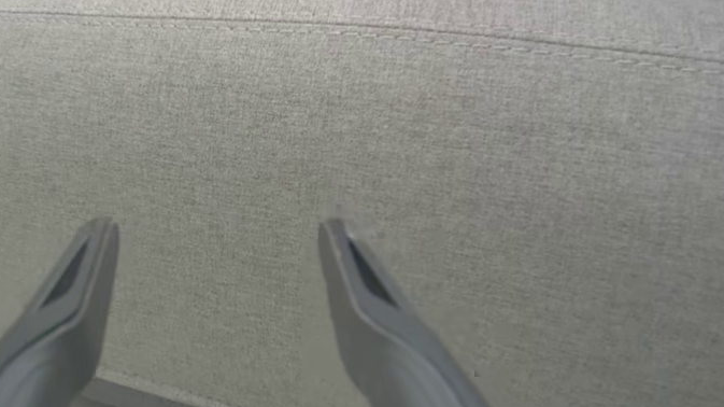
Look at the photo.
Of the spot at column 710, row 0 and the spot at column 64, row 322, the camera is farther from the spot at column 710, row 0.
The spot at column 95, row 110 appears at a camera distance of 0.218 m.
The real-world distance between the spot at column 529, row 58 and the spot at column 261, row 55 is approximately 0.099 m.
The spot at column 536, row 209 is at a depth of 0.211 m.
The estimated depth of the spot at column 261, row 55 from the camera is 0.211 m.
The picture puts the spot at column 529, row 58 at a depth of 0.207 m.
